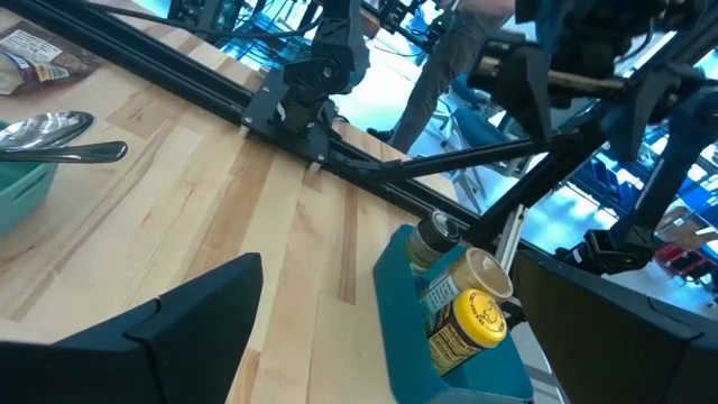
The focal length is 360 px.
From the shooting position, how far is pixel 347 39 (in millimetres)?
420

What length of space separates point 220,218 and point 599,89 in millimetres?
372

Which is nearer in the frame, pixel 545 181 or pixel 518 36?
pixel 518 36

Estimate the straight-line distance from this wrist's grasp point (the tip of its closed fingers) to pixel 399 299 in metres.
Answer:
0.272

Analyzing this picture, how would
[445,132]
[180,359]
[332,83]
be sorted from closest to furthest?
[180,359] < [332,83] < [445,132]

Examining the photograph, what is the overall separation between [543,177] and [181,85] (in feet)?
1.706

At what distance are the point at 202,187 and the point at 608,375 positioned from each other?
1.252 feet

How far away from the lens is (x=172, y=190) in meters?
0.358

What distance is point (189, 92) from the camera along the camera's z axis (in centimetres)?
46.5

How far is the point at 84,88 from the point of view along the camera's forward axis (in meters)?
0.388

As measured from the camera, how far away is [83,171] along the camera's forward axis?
31.9cm

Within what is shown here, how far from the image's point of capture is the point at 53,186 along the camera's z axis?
0.294 m

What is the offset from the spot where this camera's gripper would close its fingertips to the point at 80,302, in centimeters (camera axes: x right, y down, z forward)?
(-20.5, 4.8, 13.9)

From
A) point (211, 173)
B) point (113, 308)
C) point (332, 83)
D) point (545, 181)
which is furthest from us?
point (545, 181)

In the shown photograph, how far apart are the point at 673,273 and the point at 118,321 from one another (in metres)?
5.239

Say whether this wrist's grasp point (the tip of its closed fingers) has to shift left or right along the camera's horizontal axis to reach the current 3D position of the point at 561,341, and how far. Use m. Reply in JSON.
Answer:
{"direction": "right", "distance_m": 0.037}

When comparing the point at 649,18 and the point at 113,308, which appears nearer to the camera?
the point at 113,308

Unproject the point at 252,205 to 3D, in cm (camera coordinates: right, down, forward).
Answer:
(-12.0, 0.1, 40.4)

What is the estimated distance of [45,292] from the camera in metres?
0.242

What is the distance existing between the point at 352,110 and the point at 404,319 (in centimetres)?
248.9

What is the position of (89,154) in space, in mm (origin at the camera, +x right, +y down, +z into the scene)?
(-183, -34, 241)

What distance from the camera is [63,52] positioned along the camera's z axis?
402 millimetres

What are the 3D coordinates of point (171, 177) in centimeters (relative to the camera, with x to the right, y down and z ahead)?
(-19.4, -2.8, 36.9)

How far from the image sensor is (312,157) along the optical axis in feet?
1.636

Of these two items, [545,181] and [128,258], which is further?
[545,181]

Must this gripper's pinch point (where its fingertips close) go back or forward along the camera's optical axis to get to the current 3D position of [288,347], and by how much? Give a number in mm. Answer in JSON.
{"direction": "forward", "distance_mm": 202}

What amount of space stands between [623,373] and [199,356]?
0.270ft
